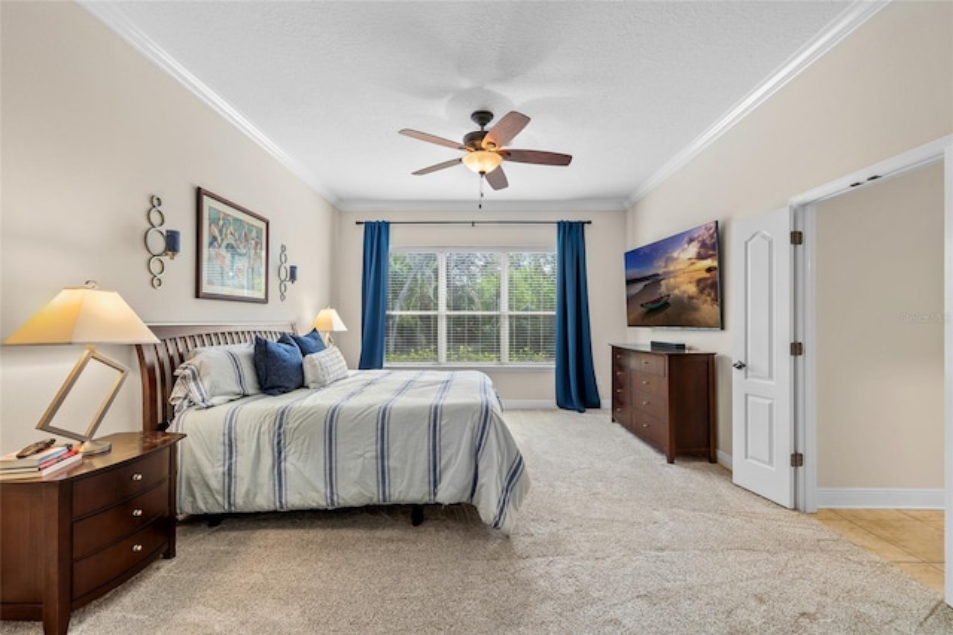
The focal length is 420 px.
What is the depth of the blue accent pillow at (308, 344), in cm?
363.7
